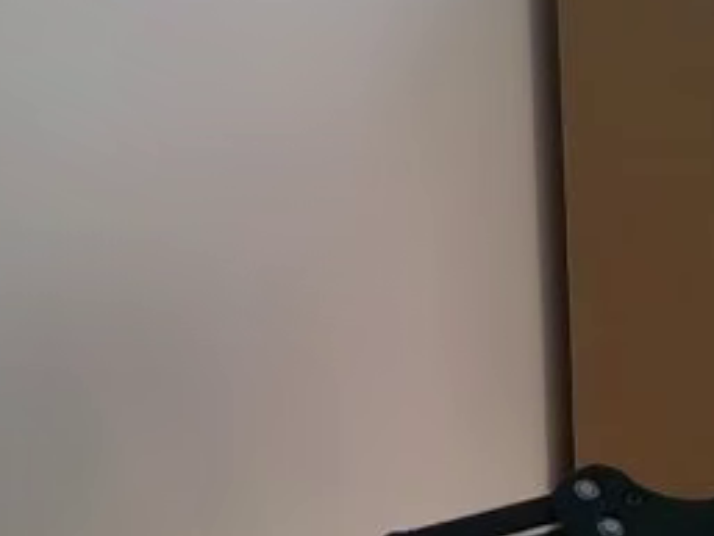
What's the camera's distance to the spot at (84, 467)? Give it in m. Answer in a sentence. It's roughly 0.450 m from the lens.
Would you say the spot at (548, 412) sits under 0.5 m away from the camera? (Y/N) N
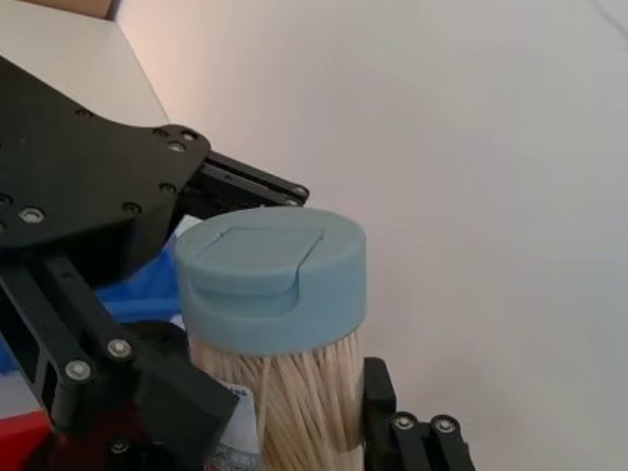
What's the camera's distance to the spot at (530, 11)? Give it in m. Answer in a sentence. It's roughly 0.357 m from the lens.
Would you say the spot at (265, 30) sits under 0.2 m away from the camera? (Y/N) N
